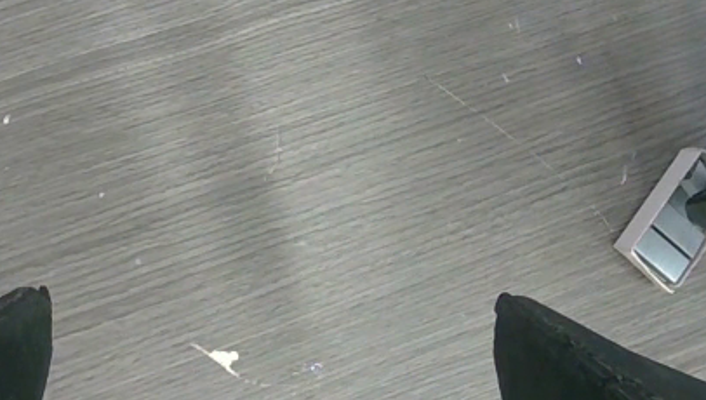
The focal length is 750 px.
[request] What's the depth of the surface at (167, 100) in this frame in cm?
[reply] 29.1 cm
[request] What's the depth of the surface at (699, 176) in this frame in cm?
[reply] 34.1 cm
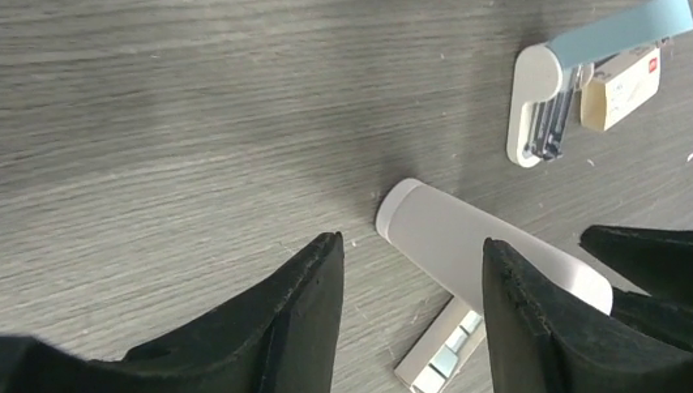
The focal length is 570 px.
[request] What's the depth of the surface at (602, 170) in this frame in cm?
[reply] 34.4 cm
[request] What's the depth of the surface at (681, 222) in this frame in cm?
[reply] 47.2 cm
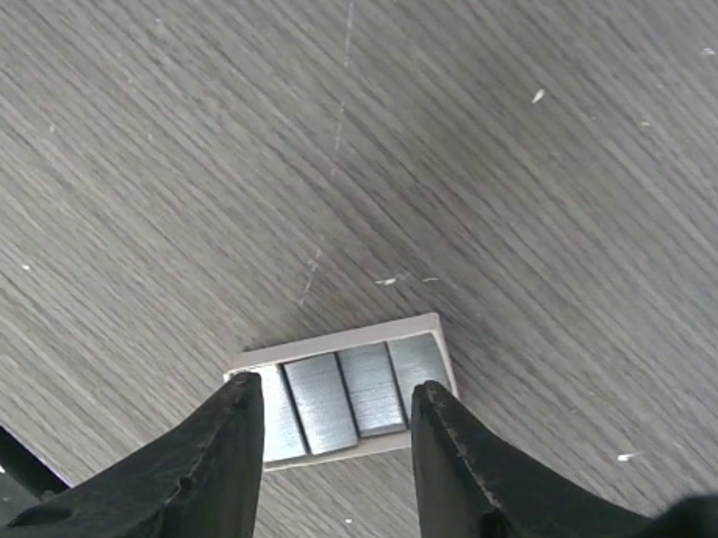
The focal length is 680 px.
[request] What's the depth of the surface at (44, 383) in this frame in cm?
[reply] 19.3 cm
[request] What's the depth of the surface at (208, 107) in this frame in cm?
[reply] 16.7 cm
